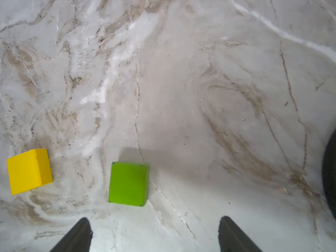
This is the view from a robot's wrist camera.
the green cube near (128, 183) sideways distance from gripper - Left 1.9 cm
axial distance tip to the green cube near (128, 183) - 4.1 cm
